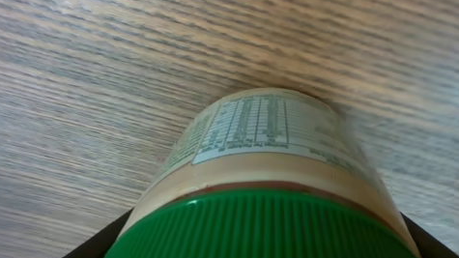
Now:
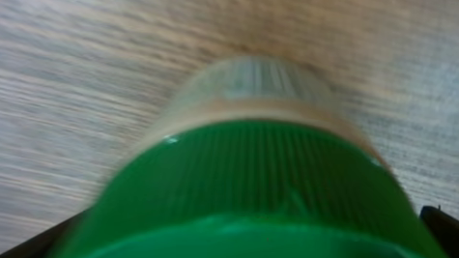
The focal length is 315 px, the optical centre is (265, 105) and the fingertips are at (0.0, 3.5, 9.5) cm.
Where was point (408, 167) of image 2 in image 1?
[444, 181]
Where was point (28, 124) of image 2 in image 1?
[56, 124]
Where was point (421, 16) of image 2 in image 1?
out of view
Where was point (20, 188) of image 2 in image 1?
[45, 188]
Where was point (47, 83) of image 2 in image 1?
[77, 83]
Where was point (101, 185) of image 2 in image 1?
[125, 189]
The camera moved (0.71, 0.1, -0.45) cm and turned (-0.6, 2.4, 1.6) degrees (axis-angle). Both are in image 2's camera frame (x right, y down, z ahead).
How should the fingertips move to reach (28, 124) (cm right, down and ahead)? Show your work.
Match in image 1: (56, 124)
Lens distortion: small
Without the rotation = (56, 124) rotated by (0.6, -2.4, -1.6) degrees = (37, 127)
Shift in x = 37 - 28 = 9 px, too small to triangulate
Depth by eye: about 11.7 cm
Right of the camera = (x - centre x) * depth / focal length = (28 - 265) * 11.7 / 315 = -8.8 cm
Down from the camera = (y - centre y) * depth / focal length = (124 - 105) * 11.7 / 315 = 0.7 cm
From the fingertips = (right, down, depth) - fingertips = (-8.8, 0.7, 11.7) - (0.0, 3.5, 9.5) = (-8.8, -2.8, 2.2) cm
Between the fingers? no
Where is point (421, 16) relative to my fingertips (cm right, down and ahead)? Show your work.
Match in image 1: out of view, so can't triangulate
Depth by eye: about 10.8 cm
Right of the camera = (x - centre x) * depth / focal length = (421 - 265) * 10.8 / 315 = 5.3 cm
Down from the camera = (y - centre y) * depth / focal length = (16 - 105) * 10.8 / 315 = -3.1 cm
From the fingertips = (right, down, depth) - fingertips = (5.3, -3.1, 10.8) - (0.0, 3.5, 9.5) = (5.3, -6.6, 1.3) cm
Between the fingers? no
